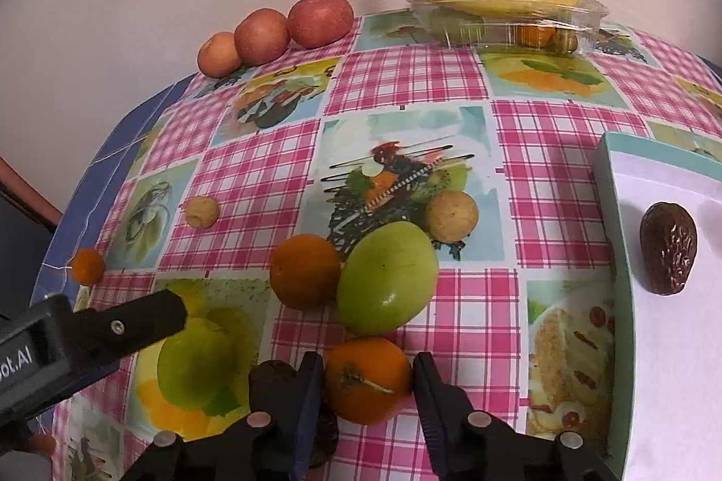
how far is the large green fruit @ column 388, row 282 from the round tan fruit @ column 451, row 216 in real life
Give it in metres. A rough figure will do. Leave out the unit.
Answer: 0.05
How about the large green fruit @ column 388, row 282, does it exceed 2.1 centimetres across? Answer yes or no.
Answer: yes
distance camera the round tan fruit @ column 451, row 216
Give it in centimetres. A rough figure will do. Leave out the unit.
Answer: 14
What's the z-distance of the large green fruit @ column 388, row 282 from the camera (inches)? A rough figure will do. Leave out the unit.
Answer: 5
